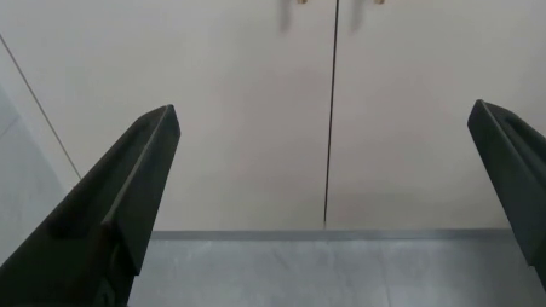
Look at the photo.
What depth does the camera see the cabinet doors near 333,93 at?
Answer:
approx. 0.510 metres
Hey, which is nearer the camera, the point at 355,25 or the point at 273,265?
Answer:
the point at 355,25
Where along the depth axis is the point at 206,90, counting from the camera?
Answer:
approx. 0.512 metres
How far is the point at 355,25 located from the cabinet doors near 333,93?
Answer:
approx. 0.099 metres
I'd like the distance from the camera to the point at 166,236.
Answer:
approx. 0.868 metres
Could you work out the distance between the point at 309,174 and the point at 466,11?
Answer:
approx. 0.326 metres
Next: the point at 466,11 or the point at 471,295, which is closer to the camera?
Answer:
the point at 466,11
